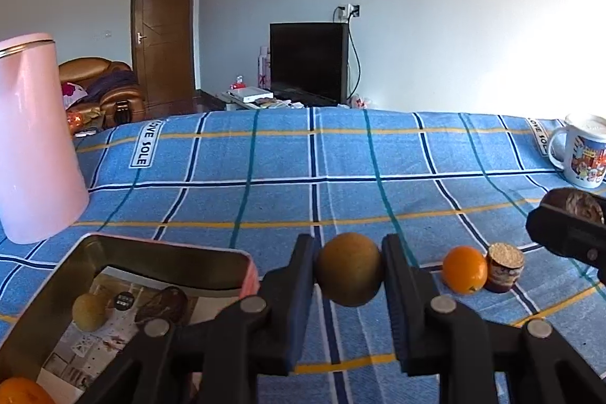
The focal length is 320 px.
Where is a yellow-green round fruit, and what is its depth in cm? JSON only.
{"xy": [350, 264], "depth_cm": 10.6}
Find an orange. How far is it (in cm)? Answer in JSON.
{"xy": [463, 266], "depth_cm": 21.9}
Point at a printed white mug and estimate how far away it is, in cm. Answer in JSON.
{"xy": [591, 137], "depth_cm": 36.3}
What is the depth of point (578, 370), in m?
0.047
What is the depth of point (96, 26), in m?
2.738
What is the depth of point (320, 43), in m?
1.687
